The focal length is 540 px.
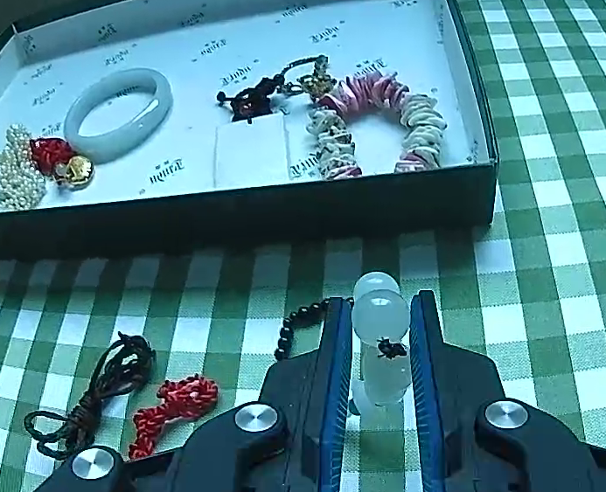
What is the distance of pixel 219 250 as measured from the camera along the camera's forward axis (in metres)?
0.222

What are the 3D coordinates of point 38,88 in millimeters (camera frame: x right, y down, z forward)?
(-195, -106, 342)

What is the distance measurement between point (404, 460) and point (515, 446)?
94 millimetres

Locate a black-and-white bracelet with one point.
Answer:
(380, 322)

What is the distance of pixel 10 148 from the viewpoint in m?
0.280

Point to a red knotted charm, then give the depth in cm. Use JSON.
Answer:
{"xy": [175, 409], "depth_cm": 17.6}

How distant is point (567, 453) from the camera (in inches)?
2.57

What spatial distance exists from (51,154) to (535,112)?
256mm

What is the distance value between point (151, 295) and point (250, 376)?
0.191ft

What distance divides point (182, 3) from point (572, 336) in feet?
1.050

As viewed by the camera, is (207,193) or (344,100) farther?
(344,100)

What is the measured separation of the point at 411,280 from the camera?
0.637 feet

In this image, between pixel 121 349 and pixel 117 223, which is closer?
pixel 121 349

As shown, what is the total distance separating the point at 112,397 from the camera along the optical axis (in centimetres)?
19.0

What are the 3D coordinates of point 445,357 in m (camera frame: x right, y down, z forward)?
(0.025, 0.020, 0.092)

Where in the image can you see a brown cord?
[96, 396]

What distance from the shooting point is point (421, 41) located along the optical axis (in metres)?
0.280

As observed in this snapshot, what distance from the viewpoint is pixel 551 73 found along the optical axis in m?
0.245

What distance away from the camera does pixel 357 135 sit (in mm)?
244

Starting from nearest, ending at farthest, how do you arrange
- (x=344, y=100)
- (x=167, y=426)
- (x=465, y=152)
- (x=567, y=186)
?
(x=167, y=426) → (x=567, y=186) → (x=465, y=152) → (x=344, y=100)
